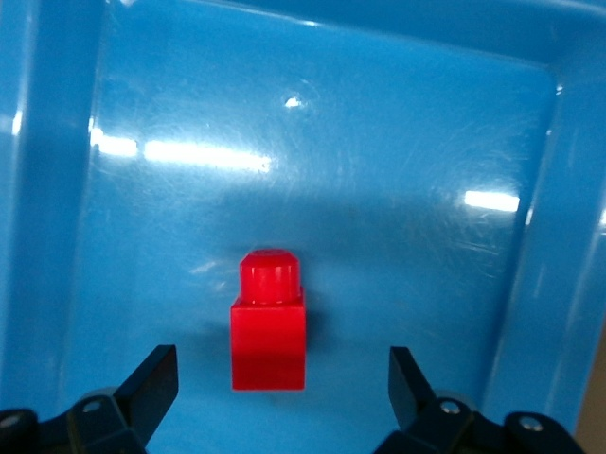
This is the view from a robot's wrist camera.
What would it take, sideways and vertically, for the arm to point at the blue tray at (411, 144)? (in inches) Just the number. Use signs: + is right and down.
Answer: [+2.4, -4.0]
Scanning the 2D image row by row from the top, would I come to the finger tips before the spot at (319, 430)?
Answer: yes
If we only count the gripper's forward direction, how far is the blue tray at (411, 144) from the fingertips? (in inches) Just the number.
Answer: 0.8
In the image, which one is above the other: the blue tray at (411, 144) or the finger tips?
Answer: the blue tray at (411, 144)
